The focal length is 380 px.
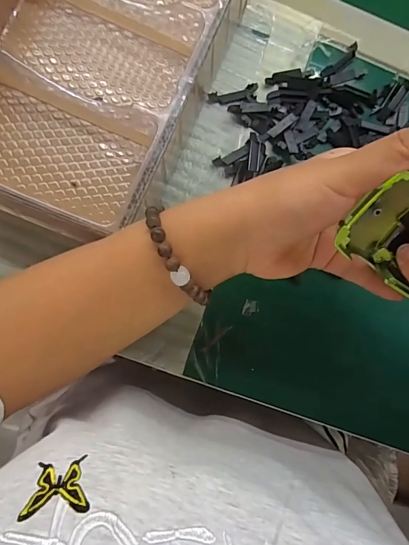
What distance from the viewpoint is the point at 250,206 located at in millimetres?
190

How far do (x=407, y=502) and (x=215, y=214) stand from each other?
111.0cm

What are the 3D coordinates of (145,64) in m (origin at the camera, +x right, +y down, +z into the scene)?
(-0.045, -0.158, 0.288)

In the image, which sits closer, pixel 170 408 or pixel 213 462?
pixel 213 462

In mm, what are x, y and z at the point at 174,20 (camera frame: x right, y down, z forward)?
(-23, -196, 294)

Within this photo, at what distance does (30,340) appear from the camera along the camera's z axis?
0.212 m

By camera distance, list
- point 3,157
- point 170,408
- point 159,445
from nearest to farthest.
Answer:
point 159,445, point 3,157, point 170,408

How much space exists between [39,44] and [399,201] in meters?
0.273

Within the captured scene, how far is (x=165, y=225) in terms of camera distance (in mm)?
205

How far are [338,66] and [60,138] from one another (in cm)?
23.2

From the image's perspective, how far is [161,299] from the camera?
23.3cm

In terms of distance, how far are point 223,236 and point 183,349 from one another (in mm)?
117

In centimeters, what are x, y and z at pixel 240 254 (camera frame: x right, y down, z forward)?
(2.0, -1.0, 20.8)

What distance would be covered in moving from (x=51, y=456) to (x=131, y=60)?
272mm

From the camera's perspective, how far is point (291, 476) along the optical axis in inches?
9.61

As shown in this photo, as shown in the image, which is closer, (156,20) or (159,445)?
(159,445)

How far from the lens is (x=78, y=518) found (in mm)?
154

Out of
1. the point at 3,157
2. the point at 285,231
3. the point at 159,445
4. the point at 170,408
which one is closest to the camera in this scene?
the point at 285,231

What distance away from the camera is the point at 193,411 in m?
0.316

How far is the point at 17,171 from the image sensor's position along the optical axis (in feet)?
0.886

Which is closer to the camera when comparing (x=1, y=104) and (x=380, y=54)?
(x=1, y=104)

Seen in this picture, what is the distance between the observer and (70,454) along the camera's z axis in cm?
18.6

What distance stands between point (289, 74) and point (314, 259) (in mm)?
170
